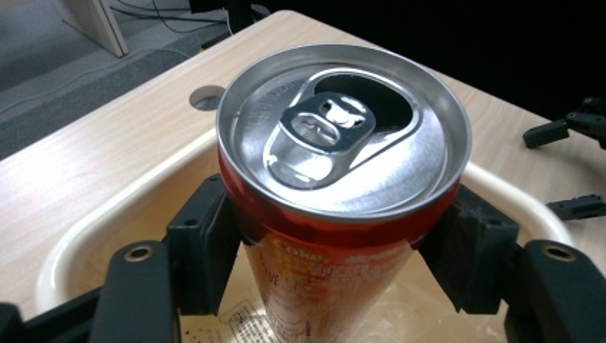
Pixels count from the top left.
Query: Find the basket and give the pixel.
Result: (86,236)
